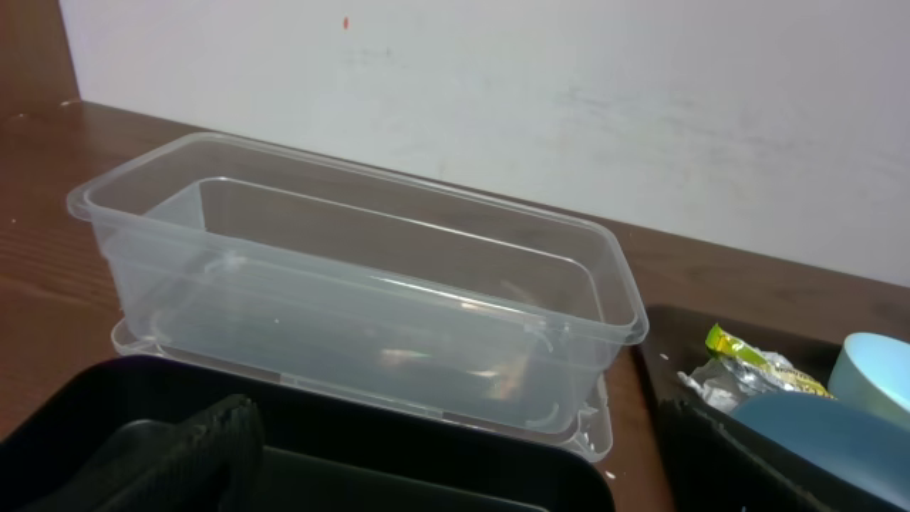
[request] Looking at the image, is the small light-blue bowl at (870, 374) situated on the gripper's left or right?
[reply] Right.
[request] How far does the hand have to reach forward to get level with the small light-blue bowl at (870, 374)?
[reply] 19.4cm.
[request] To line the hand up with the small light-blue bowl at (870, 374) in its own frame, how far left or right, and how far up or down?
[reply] 30.4cm to the right, 15.4cm down.
